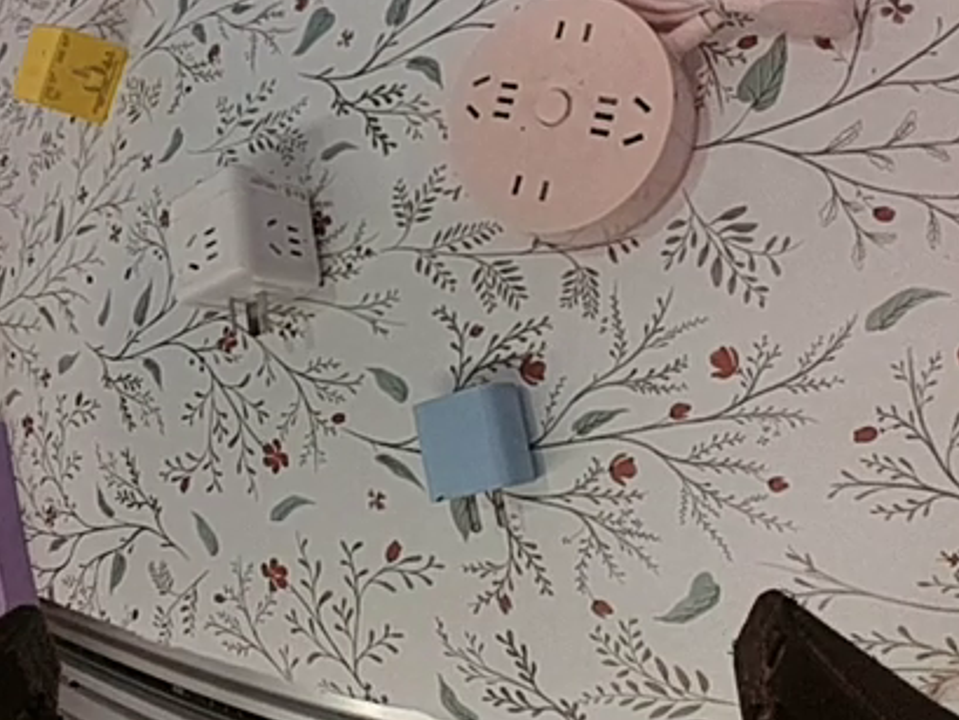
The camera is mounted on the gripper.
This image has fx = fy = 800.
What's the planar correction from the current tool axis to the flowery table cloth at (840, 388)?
right 15.9 cm / down 6.3 cm
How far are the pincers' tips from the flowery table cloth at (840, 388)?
22.1 cm
